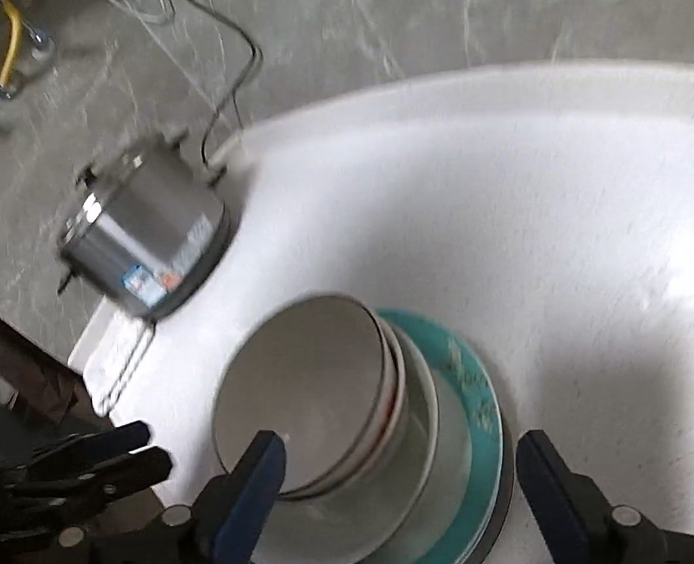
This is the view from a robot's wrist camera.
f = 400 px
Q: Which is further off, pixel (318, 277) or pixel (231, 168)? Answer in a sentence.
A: Between pixel (318, 277) and pixel (231, 168), the one lying at greater depth is pixel (231, 168).
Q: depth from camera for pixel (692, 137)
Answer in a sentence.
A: The distance from the camera to pixel (692, 137) is 24.6 cm.
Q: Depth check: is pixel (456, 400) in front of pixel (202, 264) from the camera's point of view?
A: Yep
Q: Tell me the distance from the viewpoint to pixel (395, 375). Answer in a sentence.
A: Measured from the camera, pixel (395, 375) is 16.1 cm away.
